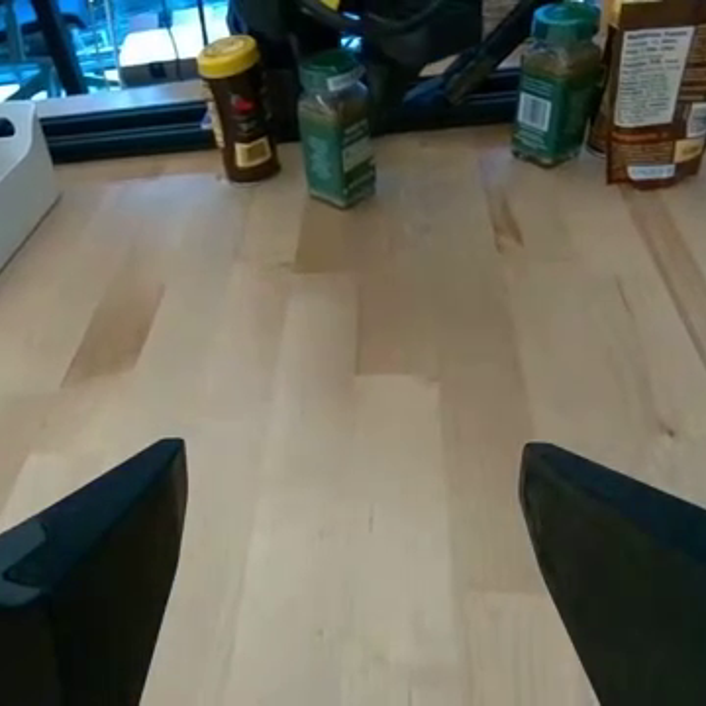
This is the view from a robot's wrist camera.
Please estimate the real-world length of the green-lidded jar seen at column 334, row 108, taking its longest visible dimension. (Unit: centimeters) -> 11.0 centimeters
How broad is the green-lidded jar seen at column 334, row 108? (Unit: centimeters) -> 5.1 centimeters
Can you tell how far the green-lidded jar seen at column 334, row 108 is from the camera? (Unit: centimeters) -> 45.5 centimeters
